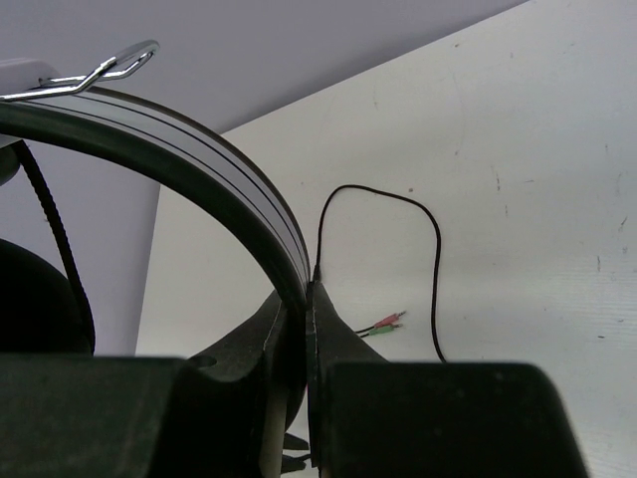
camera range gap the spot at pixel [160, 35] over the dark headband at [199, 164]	0.485 metres.
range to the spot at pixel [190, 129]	0.109 metres.
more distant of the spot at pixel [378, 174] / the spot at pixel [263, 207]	The spot at pixel [378, 174].
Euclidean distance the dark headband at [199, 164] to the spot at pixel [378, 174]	0.488 metres.
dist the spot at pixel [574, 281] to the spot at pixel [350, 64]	0.456 metres.
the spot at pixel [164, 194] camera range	0.993 metres.
